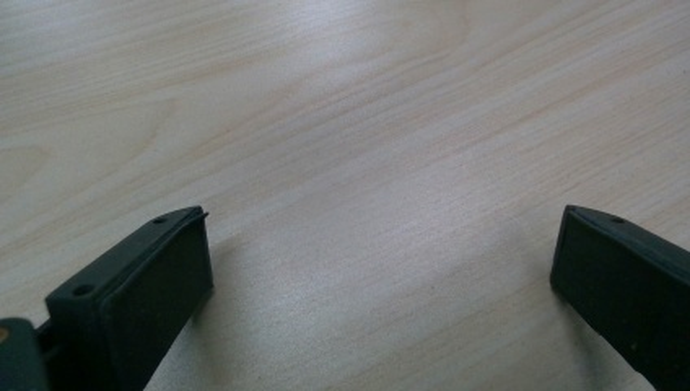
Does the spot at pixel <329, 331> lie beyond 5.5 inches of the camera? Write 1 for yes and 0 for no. 0
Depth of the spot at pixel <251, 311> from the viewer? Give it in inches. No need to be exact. About 4 inches
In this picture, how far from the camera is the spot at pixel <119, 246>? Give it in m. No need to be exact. About 0.07 meters
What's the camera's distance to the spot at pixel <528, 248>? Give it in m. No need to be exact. About 0.10 meters
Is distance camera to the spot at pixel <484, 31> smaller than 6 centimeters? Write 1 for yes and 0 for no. 0
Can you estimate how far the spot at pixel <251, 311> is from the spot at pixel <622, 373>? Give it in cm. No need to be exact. About 10 centimeters
